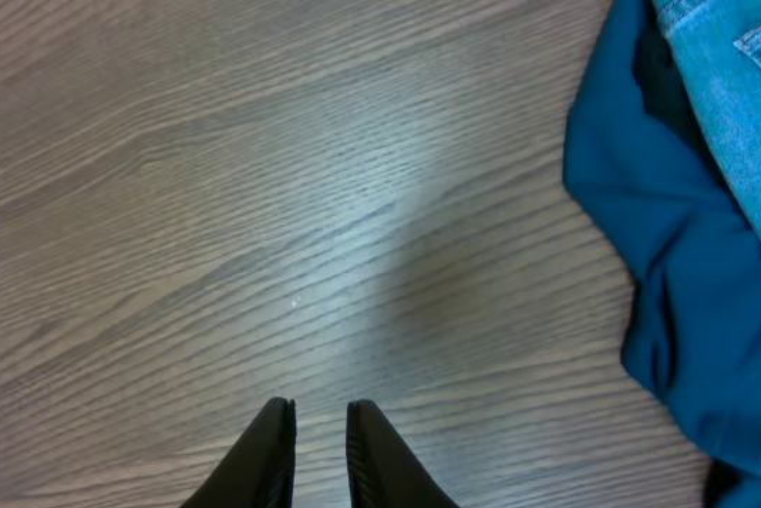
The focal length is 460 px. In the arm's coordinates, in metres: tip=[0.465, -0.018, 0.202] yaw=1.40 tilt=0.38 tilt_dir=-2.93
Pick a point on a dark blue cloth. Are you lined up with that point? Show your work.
Dark blue cloth: pixel (664, 244)
Going straight down, the gripper lands at: (368, 282)
Gap right in the image ≈ 0.164 m
Gap up in the image ≈ 0.028 m
Image right, in the arm's axes = (cos(yaw), sin(yaw)) = (cos(1.40), sin(1.40)) = (0.170, 0.985)
Image up, in the arm's axes = (-sin(yaw), cos(yaw)) = (-0.985, 0.170)
Move = gap right × image right + gap up × image up = 0.164 × (0.170, 0.985) + 0.028 × (-0.985, 0.170) = (0.000, 0.166) m
Goal = tip + move = (0.465, -0.018) + (0.000, 0.166) = (0.465, 0.148) m
Length of the move = √(0.000² + 0.166²) = 0.166 m
Lined up (within 0.02 m)? 0.166 ≥ 0.02, so no
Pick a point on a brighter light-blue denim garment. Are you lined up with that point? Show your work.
Brighter light-blue denim garment: pixel (736, 98)
Going straight down, the gripper lands at: (368, 282)
Gap right in the image ≈ 0.185 m
Gap up in the image ≈ 0.102 m
Image right, in the arm's axes = (cos(yaw), sin(yaw)) = (cos(1.40), sin(1.40)) = (0.170, 0.985)
Image up, in the arm's axes = (-sin(yaw), cos(yaw)) = (-0.985, 0.170)
Move = gap right × image right + gap up × image up = 0.185 × (0.170, 0.985) + 0.102 × (-0.985, 0.170) = (-0.069, 0.200) m
Goal = tip + move = (0.465, -0.018) + (-0.069, 0.200) = (0.396, 0.182) m
Length of the move = √((-0.069)² + 0.200²) = 0.212 m
Lined up (within 0.02 m)? 0.212 ≥ 0.02, so no
